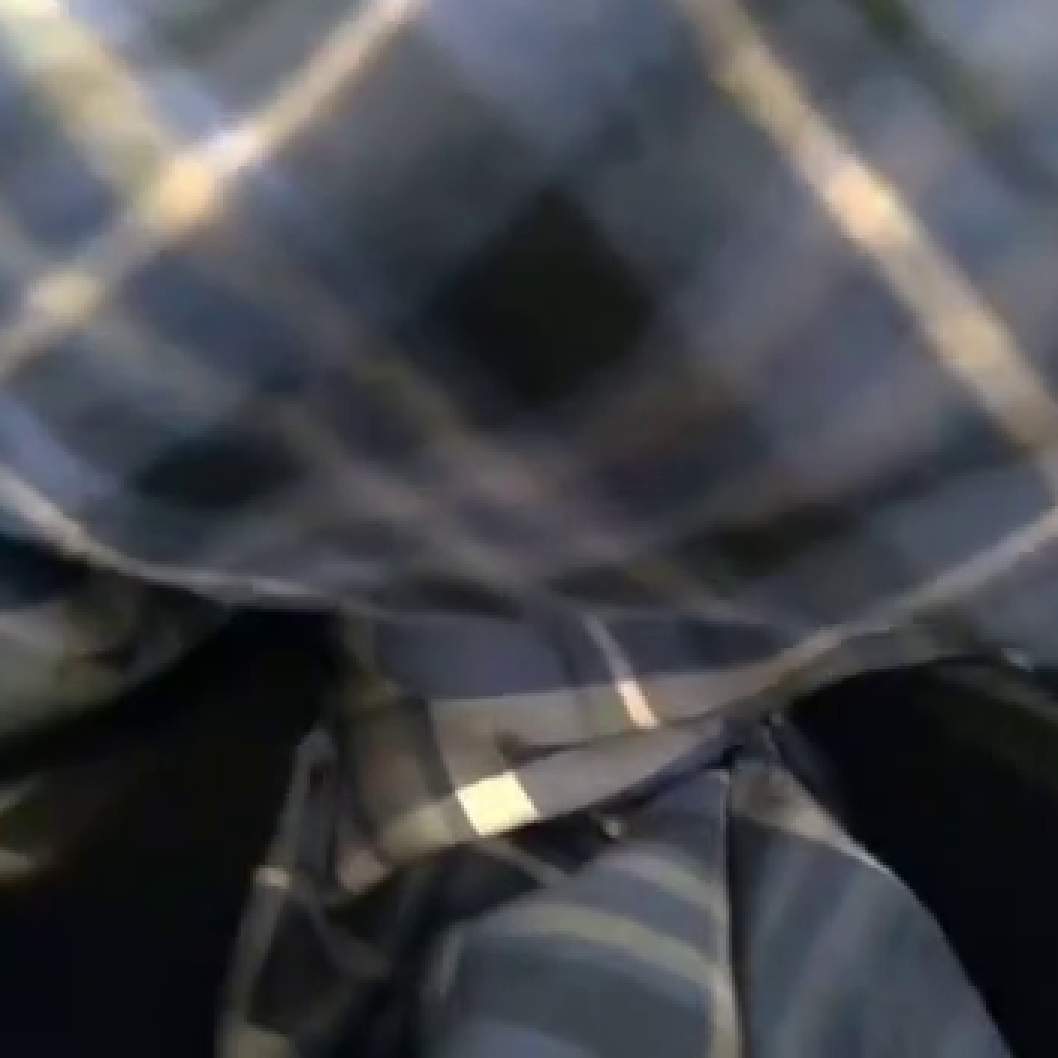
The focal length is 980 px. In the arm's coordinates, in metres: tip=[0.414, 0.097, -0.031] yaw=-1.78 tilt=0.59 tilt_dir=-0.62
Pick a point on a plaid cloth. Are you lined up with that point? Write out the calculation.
Plaid cloth: at (712, 336)
Where the gripper would land: (545, 685)
Gap right in the image: about -0.008 m (measured in the arm's xy plane; from this camera angle, the point appears right of the landing spot)
Gap up in the image: about 0.021 m
Image right, in the arm's axes = (cos(yaw), sin(yaw)) = (cos(-1.78), sin(-1.78)) = (-0.208, -0.978)
Image up, in the arm's axes = (-sin(yaw), cos(yaw)) = (0.978, -0.208)
Move = gap right * image right + gap up * image up = -0.008 * (-0.208, -0.978) + 0.021 * (0.978, -0.208) = (0.022, 0.003) m
New position = tip + move = (0.414, 0.097) + (0.022, 0.003) = (0.436, 0.100) m
Distance to move = sqrt(0.022^2 + 0.003^2) = 0.022 m
Lined up (within 0.02 m)? 0.022 >= 0.02, so no
